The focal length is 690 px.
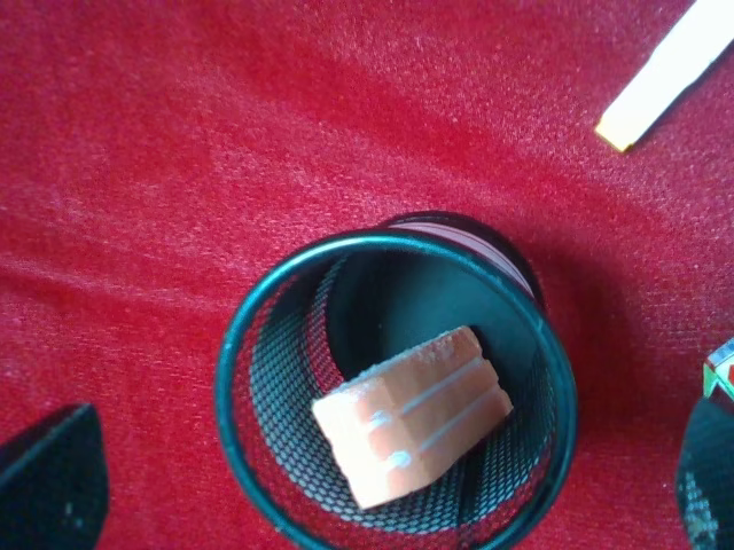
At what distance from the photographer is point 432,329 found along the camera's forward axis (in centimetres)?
25.7

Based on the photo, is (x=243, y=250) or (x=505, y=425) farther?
(x=243, y=250)

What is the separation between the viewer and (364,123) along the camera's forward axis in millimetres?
254

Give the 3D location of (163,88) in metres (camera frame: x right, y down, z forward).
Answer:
(-0.080, -0.072, 0.266)

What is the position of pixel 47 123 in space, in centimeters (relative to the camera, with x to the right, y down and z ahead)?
(-12.9, -6.2, 27.8)

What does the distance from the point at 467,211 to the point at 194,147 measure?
0.107 meters

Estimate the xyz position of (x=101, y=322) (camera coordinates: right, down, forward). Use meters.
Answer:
(-0.112, 0.018, 0.290)

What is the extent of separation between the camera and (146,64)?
26.6 centimetres

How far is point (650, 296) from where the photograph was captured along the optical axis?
0.245 m

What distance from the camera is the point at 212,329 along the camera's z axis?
281mm

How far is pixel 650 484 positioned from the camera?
257mm

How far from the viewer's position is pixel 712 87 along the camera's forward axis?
0.229 metres

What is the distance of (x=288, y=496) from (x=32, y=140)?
18.6 cm

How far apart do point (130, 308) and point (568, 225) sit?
0.176 metres

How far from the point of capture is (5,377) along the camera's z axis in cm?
30.4

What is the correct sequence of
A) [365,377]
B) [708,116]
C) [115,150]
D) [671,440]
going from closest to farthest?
[365,377] < [708,116] < [671,440] < [115,150]

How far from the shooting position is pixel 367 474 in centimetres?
19.0

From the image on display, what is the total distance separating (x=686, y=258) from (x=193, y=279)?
183 millimetres

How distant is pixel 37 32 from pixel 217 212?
9.8cm

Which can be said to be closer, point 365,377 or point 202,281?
point 365,377

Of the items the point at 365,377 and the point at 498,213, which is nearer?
the point at 365,377

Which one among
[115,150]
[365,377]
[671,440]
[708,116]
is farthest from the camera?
[115,150]

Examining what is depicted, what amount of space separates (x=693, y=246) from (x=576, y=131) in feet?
0.184
